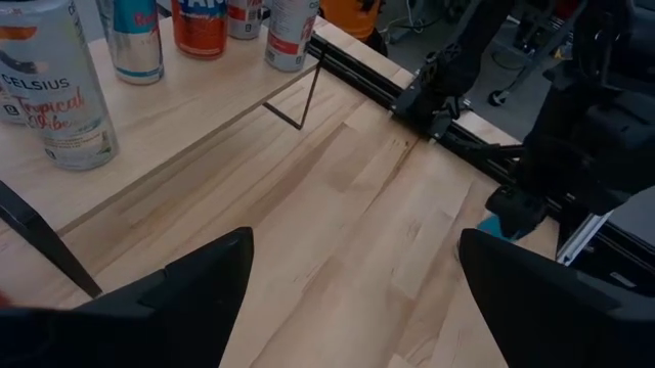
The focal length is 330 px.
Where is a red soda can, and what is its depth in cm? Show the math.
Location: (210, 34)
Edges: (174, 29), (226, 29)
Apparent span = 226 − 174 = 52 px
True span ≈ 6.2 cm
Distance = focal length × true span / apparent span = 330 × 6.2 / 52 = 39.3 cm
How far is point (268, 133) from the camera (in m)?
0.588
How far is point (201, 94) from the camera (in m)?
0.395
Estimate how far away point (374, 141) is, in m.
0.655
